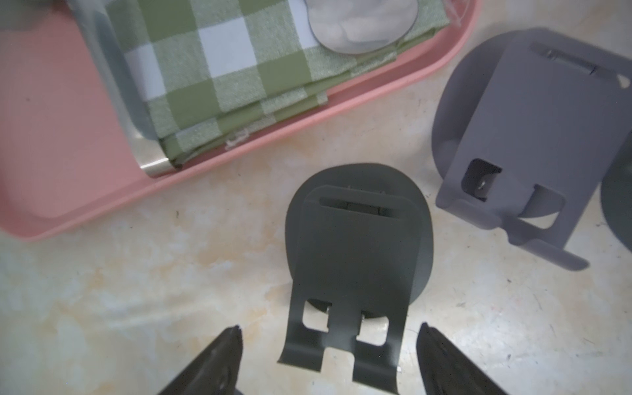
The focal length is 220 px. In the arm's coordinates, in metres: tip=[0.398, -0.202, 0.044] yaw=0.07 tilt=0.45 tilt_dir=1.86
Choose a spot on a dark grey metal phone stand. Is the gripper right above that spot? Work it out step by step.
Dark grey metal phone stand: pixel (532, 126)
Going straight down, the gripper lands at: (329, 301)
Offset right in the picture ≈ 0.089 m
Offset up in the picture ≈ 0.083 m
Picture right, in the arm's axes = (cos(yaw), sin(yaw)) = (cos(0.07), sin(0.07)) = (0.998, 0.070)
Picture up, in the arm's axes = (-sin(yaw), cos(yaw)) = (-0.070, 0.998)
Move = offset right · picture right + offset up · picture up = 0.089 · (0.998, 0.070) + 0.083 · (-0.070, 0.998) = (0.083, 0.089) m
New position = tip + move = (0.398, -0.202) + (0.083, 0.089) = (0.481, -0.113) m
Length of the move = √(0.083² + 0.089²) = 0.122 m
Lined up (within 0.02 m)? 0.122 ≥ 0.02, so no
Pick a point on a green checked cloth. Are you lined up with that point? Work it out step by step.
Green checked cloth: pixel (231, 66)
Going straight down, the gripper lands at: (329, 301)
Offset right in the picture ≈ -0.047 m
Offset up in the picture ≈ 0.118 m
Picture right, in the arm's axes = (cos(yaw), sin(yaw)) = (cos(0.07), sin(0.07)) = (0.998, 0.070)
Picture up, in the arm's axes = (-sin(yaw), cos(yaw)) = (-0.070, 0.998)
Move = offset right · picture right + offset up · picture up = -0.047 · (0.998, 0.070) + 0.118 · (-0.070, 0.998) = (-0.055, 0.114) m
New position = tip + move = (0.398, -0.202) + (-0.055, 0.114) = (0.343, -0.088) m
Length of the move = √((-0.055)² + 0.114²) = 0.127 m
Lined up (within 0.02 m)? 0.127 ≥ 0.02, so no
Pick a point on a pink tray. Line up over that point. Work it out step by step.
Pink tray: pixel (71, 174)
Going straight down, the gripper lands at: (329, 301)
Offset right in the picture ≈ -0.166 m
Offset up in the picture ≈ 0.072 m
Picture right, in the arm's axes = (cos(yaw), sin(yaw)) = (cos(0.07), sin(0.07)) = (0.998, 0.070)
Picture up, in the arm's axes = (-sin(yaw), cos(yaw)) = (-0.070, 0.998)
Move = offset right · picture right + offset up · picture up = -0.166 · (0.998, 0.070) + 0.072 · (-0.070, 0.998) = (-0.171, 0.060) m
New position = tip + move = (0.398, -0.202) + (-0.171, 0.060) = (0.227, -0.142) m
Length of the move = √((-0.171)² + 0.060²) = 0.181 m
Lined up before moving (within 0.02 m)? 0.181 ≥ 0.02, so no
